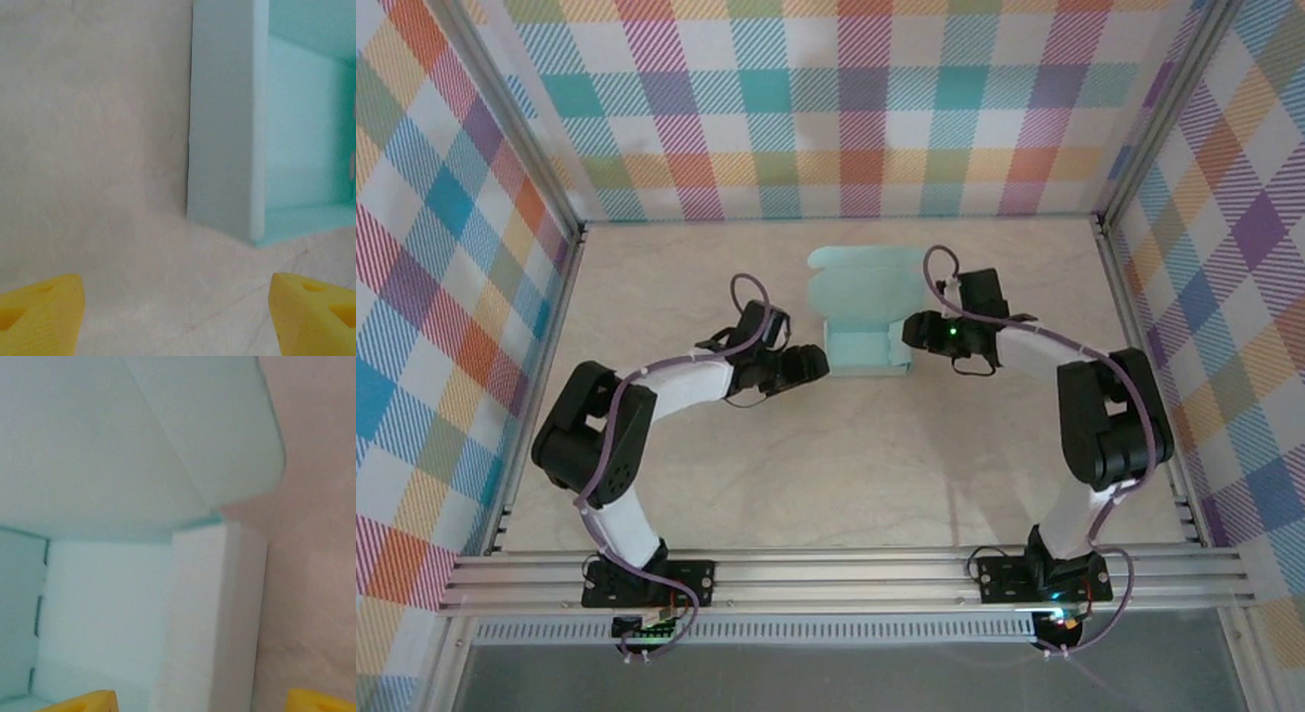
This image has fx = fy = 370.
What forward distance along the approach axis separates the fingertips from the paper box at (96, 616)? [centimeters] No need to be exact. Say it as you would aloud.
Ten centimetres.
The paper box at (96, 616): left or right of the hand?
Left.
